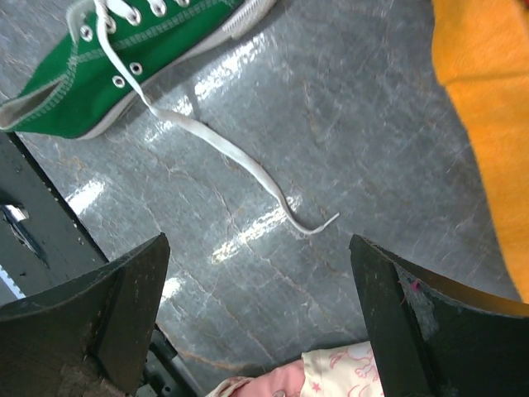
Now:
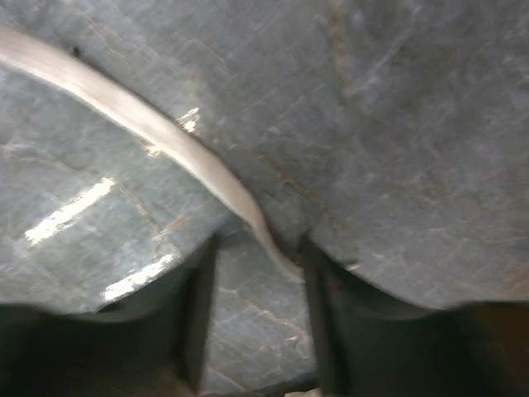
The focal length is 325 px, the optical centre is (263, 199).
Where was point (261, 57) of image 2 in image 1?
[280, 127]
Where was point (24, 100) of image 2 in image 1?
[183, 148]
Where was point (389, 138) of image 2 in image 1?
[341, 161]
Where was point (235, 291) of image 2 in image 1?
[268, 260]
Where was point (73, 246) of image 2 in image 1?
[184, 226]
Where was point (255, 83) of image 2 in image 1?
[278, 138]
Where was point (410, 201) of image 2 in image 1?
[359, 196]
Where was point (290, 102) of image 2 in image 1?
[293, 146]
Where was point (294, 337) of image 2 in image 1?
[306, 304]
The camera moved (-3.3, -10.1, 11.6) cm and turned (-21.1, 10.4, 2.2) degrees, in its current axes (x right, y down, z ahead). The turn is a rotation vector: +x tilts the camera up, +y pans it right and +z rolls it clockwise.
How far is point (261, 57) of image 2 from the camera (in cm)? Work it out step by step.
In image 1: (280, 127)
Lens distortion: small
Corrected for the turn = (280, 127) rotated by (21.1, -10.4, -2.2) degrees = (212, -18)
Parallax in y = -18 - 57 = -75 px
Pixels from centre = -18 - 199 = -217 px
Depth = (focal length * move down - pixels from centre * move ahead) / parallax = (325 * (-10.1) - (-217) * 11.6) / (-75) = (-3282.5 - (-2517.2)) / (-75) = -765.3 / (-75) = 10.2 cm
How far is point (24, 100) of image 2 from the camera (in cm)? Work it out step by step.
In image 1: (183, 148)
Lens distortion: small
Corrected for the turn = (183, 148) rotated by (21.1, -10.4, -2.2) degrees = (94, 7)
Parallax in y = 7 - 100 = -93 px
Pixels from centre = 7 - 199 = -192 px
Depth = (focal length * move down - pixels from centre * move ahead) / parallax = (325 * (-10.1) - (-192) * 11.6) / (-93) = (-3282.5 - (-2227.2)) / (-93) = -1055.3 / (-93) = 11.3 cm
